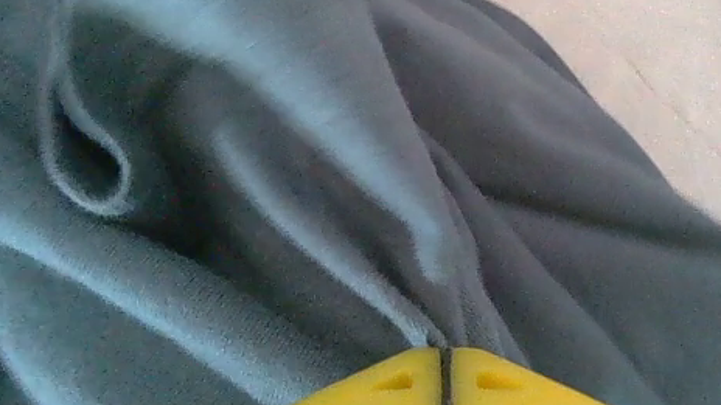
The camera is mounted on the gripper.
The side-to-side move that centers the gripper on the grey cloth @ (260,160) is 1.5 inches left.
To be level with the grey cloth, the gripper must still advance 1.6 inches.
